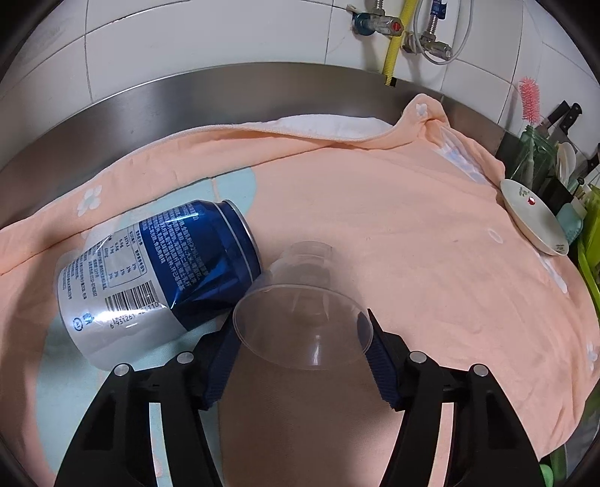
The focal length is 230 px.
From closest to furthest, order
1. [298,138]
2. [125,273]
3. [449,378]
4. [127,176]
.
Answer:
[449,378] < [125,273] < [127,176] < [298,138]

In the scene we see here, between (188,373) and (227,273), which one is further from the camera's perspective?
(227,273)

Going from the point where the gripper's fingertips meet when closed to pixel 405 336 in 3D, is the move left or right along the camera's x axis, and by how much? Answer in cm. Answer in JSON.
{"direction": "right", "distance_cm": 7.0}

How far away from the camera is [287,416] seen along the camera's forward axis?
10.2cm

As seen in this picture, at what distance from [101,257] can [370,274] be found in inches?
6.77

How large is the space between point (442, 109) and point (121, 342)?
1.855 feet

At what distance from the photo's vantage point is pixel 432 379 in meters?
0.061

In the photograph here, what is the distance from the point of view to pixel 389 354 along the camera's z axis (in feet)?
0.258

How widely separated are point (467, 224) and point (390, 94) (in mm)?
268

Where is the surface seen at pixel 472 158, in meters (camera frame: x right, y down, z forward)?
(0.337, -0.188, 0.325)

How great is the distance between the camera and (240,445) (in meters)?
0.088

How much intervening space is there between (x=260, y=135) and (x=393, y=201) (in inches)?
6.76

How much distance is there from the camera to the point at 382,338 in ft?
0.295

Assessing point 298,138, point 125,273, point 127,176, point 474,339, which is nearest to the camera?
point 125,273

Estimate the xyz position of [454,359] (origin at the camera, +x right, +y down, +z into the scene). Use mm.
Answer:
(108, 73, 122)

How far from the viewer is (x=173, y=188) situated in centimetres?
21.1

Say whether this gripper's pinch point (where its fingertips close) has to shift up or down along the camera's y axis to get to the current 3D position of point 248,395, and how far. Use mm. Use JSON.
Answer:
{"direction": "down", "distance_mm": 41}

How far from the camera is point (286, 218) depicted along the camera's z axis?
0.642ft

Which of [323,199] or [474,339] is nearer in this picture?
[474,339]

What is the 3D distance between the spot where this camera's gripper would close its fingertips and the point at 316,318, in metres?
0.011

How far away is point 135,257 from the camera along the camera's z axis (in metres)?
0.090

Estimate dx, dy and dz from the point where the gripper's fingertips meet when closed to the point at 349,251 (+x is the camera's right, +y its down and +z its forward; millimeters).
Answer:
(38, -39, 48)

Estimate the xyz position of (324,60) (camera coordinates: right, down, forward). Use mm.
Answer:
(37, -289, 249)

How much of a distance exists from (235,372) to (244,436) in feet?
0.127

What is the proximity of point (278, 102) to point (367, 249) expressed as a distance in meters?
0.235

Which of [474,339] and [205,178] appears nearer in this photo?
[474,339]

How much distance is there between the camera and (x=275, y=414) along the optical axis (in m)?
0.102
